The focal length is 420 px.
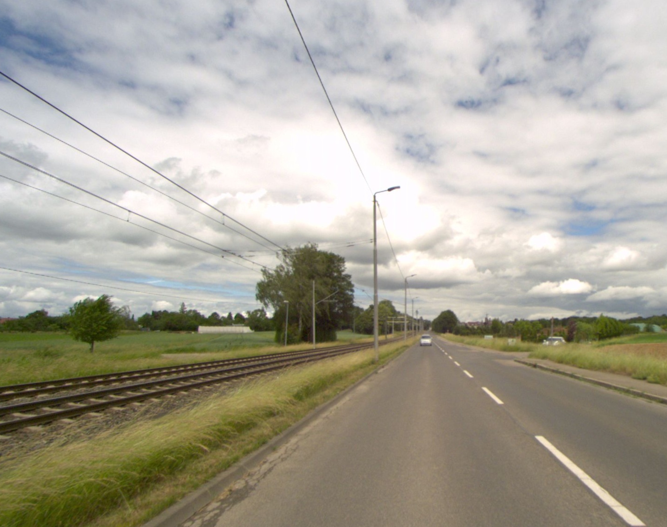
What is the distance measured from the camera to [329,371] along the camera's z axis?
11.2 metres

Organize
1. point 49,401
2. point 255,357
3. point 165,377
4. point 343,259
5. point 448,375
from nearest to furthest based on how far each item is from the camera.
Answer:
point 49,401 < point 448,375 < point 165,377 < point 255,357 < point 343,259

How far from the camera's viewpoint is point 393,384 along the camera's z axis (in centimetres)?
1359

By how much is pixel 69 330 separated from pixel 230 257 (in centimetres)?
1786

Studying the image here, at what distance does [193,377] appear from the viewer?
17839 millimetres

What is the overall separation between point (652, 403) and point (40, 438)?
40.2ft

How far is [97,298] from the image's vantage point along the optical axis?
35.2 m

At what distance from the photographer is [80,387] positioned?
554 inches

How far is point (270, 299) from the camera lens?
71.2 m

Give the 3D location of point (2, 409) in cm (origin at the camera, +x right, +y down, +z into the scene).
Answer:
(-730, 340, 1101)

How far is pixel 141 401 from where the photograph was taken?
37.1 feet

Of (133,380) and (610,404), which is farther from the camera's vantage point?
(133,380)

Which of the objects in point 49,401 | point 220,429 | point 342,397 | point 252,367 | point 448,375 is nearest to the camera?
point 220,429

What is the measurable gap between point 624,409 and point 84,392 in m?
14.8

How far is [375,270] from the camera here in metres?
22.3

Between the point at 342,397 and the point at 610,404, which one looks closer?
the point at 610,404

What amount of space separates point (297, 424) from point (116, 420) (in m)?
4.38

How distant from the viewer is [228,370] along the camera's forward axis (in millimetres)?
20658

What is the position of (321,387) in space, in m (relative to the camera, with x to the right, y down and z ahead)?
(-0.27, 3.16, 10.80)

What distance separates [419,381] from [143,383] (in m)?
9.43

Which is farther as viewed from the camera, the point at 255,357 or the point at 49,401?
the point at 255,357

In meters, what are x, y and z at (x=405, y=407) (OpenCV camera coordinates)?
(1.65, 3.26, 9.25)

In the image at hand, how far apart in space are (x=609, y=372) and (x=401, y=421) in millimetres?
11467
